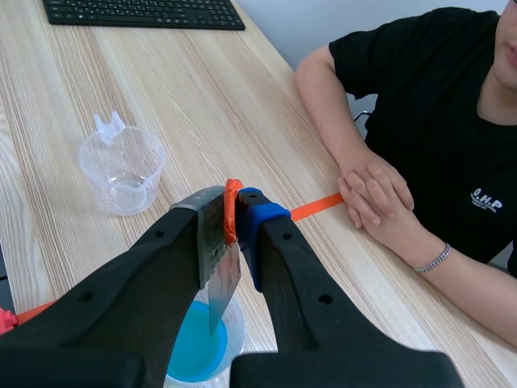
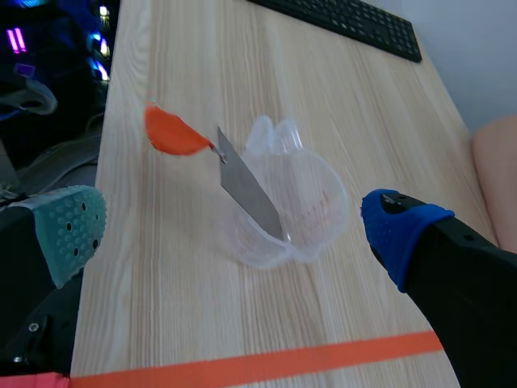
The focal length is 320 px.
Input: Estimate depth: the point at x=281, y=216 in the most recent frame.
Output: Approx. 32.7cm
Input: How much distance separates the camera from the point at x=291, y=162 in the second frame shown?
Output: Approx. 27.5cm
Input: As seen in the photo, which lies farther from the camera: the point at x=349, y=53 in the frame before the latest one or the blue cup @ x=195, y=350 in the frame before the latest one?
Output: The point at x=349, y=53 in the frame before the latest one
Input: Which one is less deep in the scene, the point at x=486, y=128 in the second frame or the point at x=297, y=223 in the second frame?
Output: The point at x=297, y=223 in the second frame
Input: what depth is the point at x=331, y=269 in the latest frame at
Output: Approx. 32.1cm
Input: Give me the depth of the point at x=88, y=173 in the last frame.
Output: Approx. 101.7cm
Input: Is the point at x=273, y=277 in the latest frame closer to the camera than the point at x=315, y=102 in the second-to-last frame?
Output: Yes
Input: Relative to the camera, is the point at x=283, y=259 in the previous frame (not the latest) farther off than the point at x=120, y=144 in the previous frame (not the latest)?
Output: No
